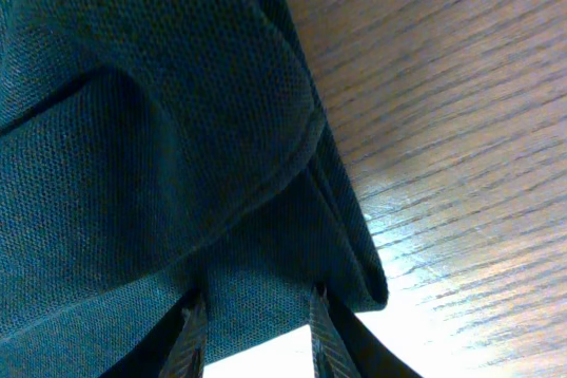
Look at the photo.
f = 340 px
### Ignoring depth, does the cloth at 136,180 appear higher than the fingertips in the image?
yes

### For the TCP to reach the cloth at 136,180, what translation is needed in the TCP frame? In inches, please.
left: 1.1 inches / up: 1.5 inches / forward: 0.2 inches

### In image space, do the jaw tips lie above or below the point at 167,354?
above

